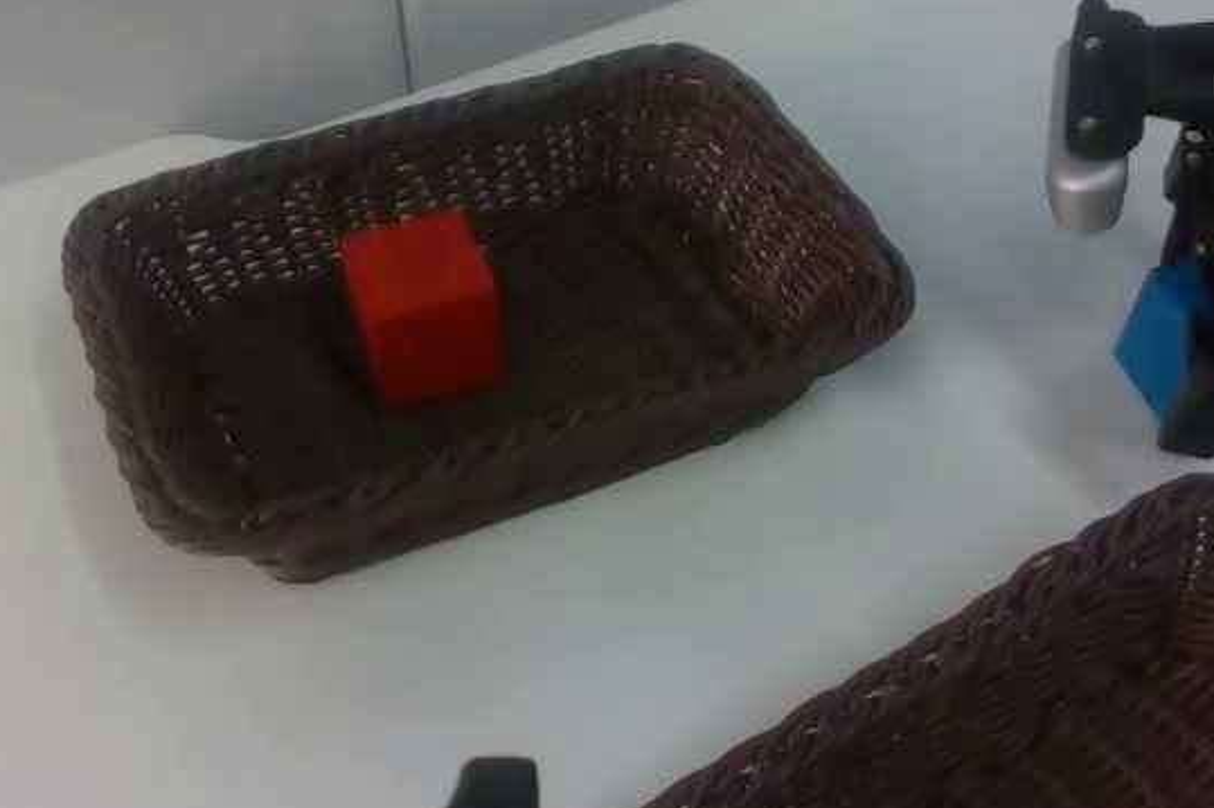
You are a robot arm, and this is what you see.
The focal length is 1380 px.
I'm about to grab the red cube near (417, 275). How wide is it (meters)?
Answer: 0.052m
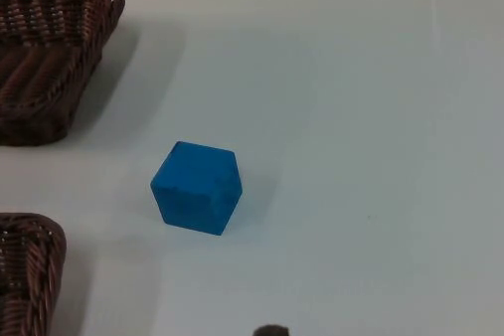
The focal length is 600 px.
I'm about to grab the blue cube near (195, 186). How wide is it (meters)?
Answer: 0.072m
